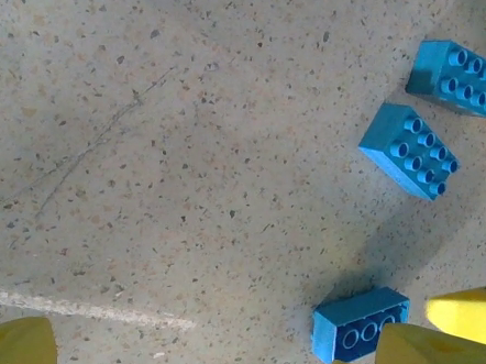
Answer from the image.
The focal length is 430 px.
Looking at the image, how far left or right of the fingertips is the pale scratch @ (44, 304)? Roughly is fine.
=> left by 8 cm
If the hand keeps moving straight where it points, how far until the fingertips are level with the pale scratch @ (44, 304)? Roughly is fine.
=> 8 cm
